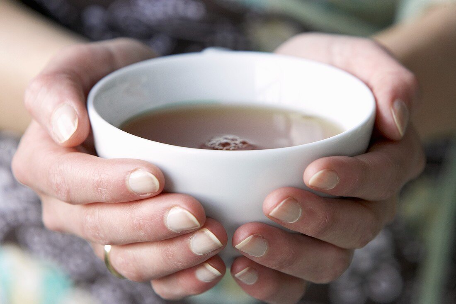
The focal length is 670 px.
- Estimate the real-world distance between the gold ring seen at (109, 263) and the surface at (0, 203). Tell me briefly.
- They're about 14 cm apart.
- How far is the gold ring from where the picture was taken? Tell me briefly.
- I'd say 27 cm.
- Give me the depth of the tea. Tell me briefly.
- Roughly 28 cm.
- How far off is the surface at (192, 82) from whoever took this picture? Tell me briefly.
- It's 30 cm away.
- From where this photo was taken, how far away is the surface at (0, 203)? Tell me briefly.
- About 38 cm from the camera.
- I'd like the distance from the camera to the surface at (182, 74). Tell me briefly.
- Its depth is about 29 cm.
